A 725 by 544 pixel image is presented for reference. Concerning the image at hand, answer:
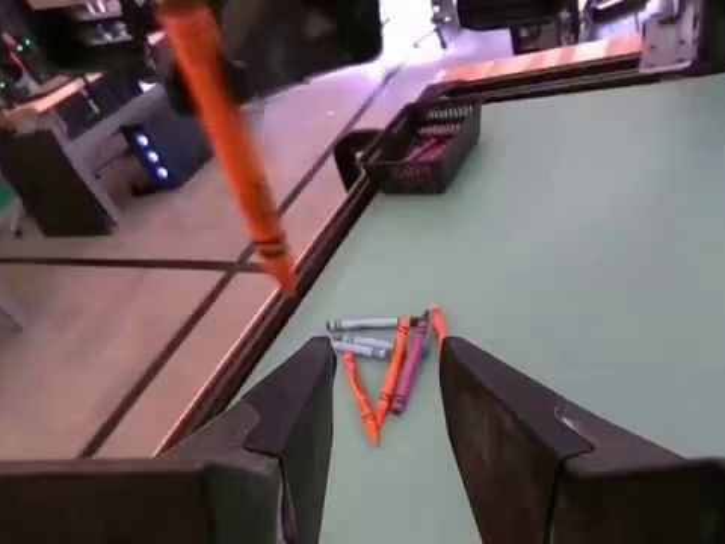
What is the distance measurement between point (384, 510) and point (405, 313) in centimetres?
17.9

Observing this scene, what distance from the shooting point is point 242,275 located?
2.014m

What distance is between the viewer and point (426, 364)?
39.3cm

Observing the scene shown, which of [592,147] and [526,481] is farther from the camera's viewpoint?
[592,147]

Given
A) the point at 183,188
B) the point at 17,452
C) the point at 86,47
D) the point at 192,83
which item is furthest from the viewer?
the point at 183,188

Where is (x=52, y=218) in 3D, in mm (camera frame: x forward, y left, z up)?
(2749, 1805, 311)

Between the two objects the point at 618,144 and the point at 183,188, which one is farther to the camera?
the point at 183,188

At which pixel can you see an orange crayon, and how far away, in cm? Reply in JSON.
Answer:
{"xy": [231, 144], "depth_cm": 10.4}

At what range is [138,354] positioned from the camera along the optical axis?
181.2 cm

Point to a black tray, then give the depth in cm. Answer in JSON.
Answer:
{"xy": [425, 139], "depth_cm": 66.3}

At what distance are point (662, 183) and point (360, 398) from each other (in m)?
0.339

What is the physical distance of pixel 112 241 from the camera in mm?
2762

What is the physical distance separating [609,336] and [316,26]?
1.044ft

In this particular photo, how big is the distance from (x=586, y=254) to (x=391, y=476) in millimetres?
249

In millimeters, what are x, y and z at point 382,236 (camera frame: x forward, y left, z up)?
(552, -22, 40)

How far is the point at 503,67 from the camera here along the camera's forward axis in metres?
0.749

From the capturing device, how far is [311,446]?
0.251ft

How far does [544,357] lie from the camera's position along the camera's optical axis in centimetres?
36.1

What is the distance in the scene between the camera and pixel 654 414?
0.303 meters
